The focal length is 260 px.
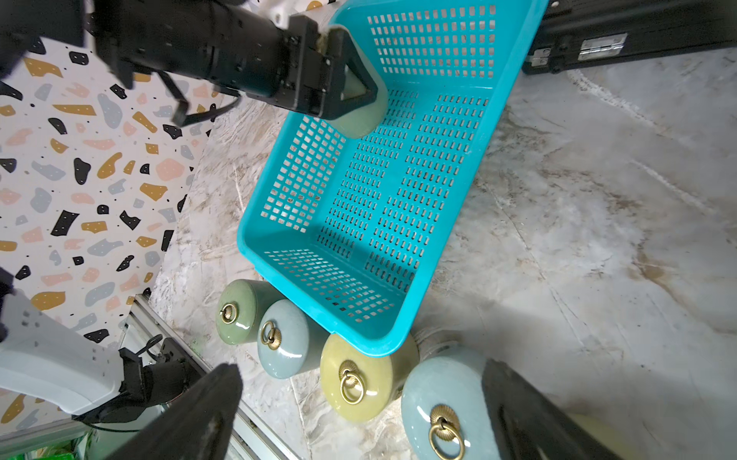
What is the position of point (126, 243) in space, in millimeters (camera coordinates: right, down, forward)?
(-586, 35, 640)

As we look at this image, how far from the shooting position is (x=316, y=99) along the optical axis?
226mm

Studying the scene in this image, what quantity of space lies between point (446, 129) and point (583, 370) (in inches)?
11.07

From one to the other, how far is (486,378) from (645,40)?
341 millimetres

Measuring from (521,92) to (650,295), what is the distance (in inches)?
9.23

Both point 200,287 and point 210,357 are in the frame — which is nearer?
point 210,357

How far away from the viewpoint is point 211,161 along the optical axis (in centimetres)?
64.2

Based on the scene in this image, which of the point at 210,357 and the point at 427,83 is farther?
the point at 210,357

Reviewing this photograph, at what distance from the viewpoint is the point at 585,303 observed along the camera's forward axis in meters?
0.241

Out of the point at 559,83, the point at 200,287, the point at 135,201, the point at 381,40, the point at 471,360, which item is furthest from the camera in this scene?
the point at 135,201

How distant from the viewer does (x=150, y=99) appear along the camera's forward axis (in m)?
0.620

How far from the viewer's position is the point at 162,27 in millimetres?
158

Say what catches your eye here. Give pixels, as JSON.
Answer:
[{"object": "canister", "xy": [361, 116]}]

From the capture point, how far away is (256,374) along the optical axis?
416 mm

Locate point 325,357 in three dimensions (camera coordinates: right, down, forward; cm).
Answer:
(-3.7, 12.1, 25.9)

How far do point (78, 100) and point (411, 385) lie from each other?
2.593 feet

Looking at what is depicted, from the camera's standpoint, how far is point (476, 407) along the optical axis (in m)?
0.187

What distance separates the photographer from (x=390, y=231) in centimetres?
34.9
